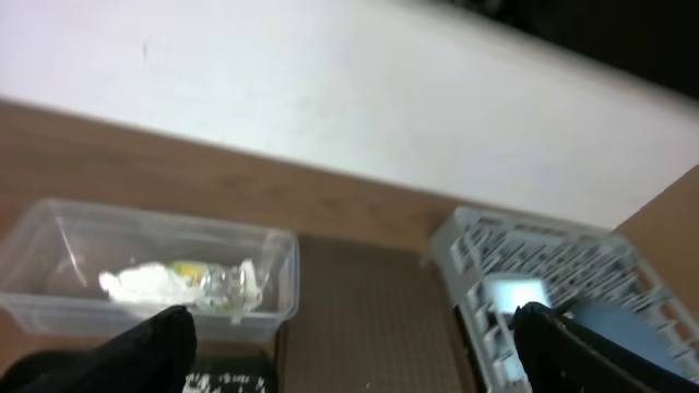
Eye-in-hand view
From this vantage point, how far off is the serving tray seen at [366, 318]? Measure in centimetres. Approximately 56.8 centimeters.
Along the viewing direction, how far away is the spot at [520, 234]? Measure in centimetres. 77.2 centimeters.
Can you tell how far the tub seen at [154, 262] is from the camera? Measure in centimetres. I'd estimate 51.3 centimeters.
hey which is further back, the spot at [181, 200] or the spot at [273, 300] The spot at [181, 200] is more distant.
